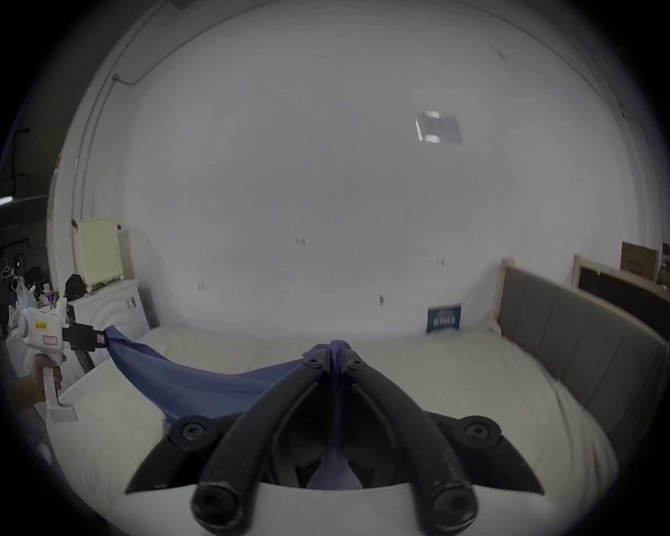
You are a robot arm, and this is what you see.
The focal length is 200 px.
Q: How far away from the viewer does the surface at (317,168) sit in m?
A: 0.784
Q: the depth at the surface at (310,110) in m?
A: 0.729
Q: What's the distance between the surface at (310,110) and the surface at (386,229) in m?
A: 0.664
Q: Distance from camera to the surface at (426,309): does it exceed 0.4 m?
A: yes
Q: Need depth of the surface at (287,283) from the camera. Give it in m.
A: 0.898
